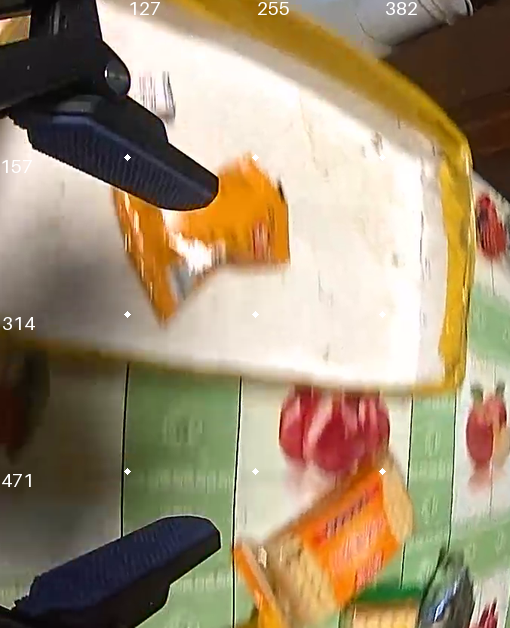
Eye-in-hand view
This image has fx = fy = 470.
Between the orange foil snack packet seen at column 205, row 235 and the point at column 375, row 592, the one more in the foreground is the orange foil snack packet seen at column 205, row 235.
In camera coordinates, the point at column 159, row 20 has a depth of 22 centimetres.
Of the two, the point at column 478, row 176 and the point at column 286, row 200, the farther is the point at column 478, row 176.
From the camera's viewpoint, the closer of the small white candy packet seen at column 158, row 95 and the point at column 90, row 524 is the point at column 90, row 524.
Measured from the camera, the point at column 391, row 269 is 30 centimetres away.
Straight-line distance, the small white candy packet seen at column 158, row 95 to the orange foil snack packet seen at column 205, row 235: 7 centimetres.
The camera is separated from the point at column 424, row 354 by 29 centimetres.
